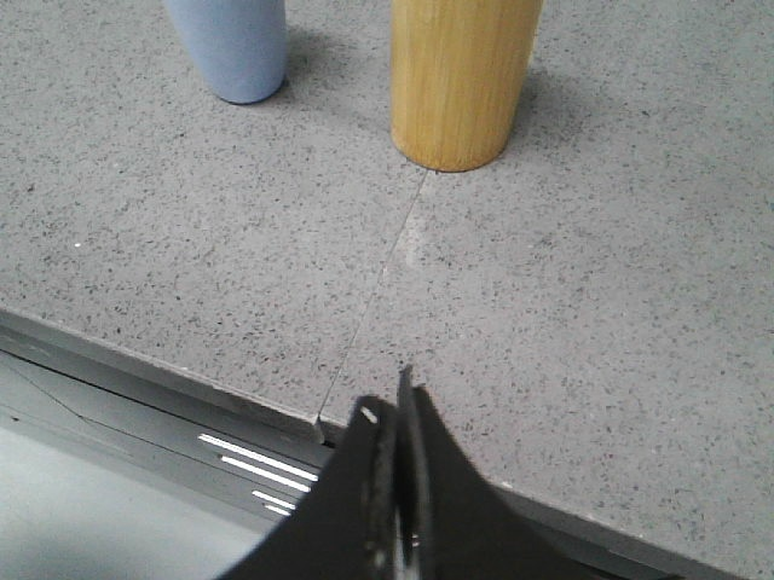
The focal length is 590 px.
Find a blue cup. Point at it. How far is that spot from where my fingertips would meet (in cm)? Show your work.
Where the fingertips would meet: at (398, 439), depth ≈ 11.7 cm
Blue cup: at (235, 39), depth ≈ 36.2 cm
Forward = object depth - fingertip depth = 36.2 - 11.7 = 24.5 cm
Right of the fingertips ≈ -9.2 cm
Down from the fingertips ≈ -17.5 cm
Total distance = √(forward² + right² + down²) = √(24.5² + (-9.2)² + (-17.5)²) = 31.5 cm
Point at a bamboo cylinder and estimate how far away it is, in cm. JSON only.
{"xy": [461, 51], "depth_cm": 30.7}
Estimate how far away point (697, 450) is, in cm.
28.9
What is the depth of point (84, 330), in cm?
32.6
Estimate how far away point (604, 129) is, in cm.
40.3
